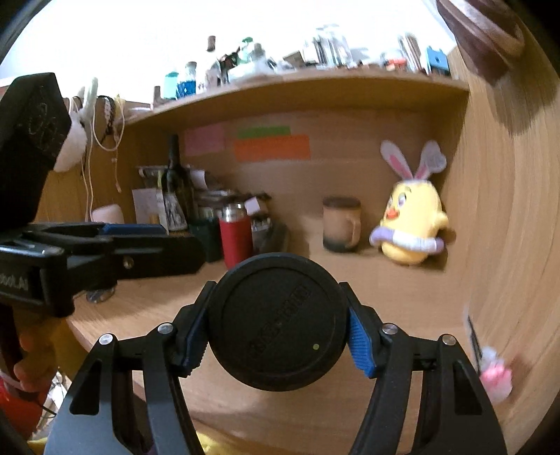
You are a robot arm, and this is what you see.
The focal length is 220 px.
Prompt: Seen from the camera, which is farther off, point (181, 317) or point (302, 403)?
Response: Point (302, 403) is further.

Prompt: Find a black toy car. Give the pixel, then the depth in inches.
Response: The camera can't see the black toy car from here.

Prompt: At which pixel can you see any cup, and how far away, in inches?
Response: (278, 324), 4 inches

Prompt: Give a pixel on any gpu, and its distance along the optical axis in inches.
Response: No gpu in view, so I can't say.

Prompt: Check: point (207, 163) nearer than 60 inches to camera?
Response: Yes.

